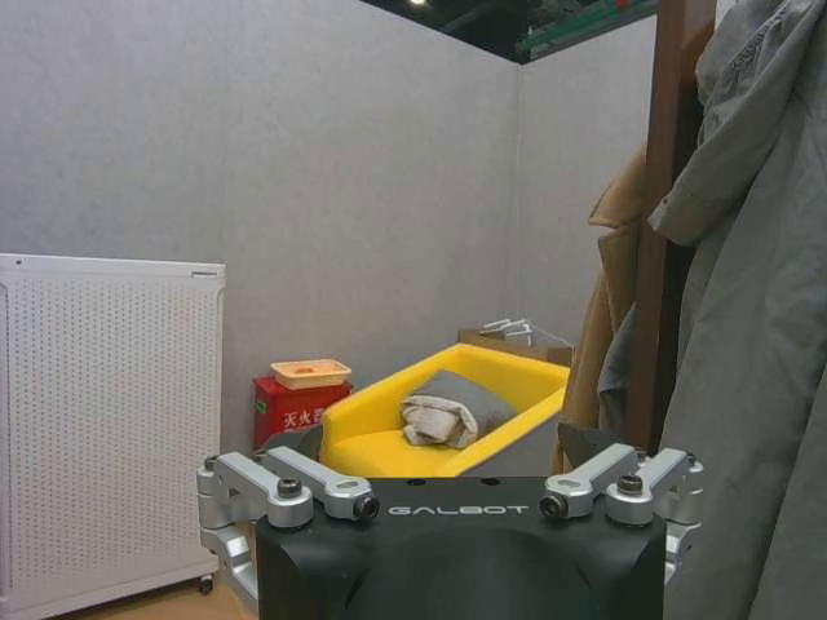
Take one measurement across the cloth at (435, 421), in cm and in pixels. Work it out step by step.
Actual span ≈ 35.7 cm
Edges: (407, 440), (484, 389)
Span in the image = √((484 − 407)² + (440 − 389)²) = 92 px
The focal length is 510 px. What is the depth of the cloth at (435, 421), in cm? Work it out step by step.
Distance from the camera = focal length × actual span ÷ span in the image = 510 × 35.7 ÷ 92 = 197.9 cm
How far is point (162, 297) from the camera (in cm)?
149.7
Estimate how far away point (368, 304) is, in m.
2.37
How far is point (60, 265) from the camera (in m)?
1.34
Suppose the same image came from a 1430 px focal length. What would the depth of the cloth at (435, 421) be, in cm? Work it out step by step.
Distance from the camera = focal length × actual span ÷ span in the image = 1430 × 35.7 ÷ 92 = 554.9 cm
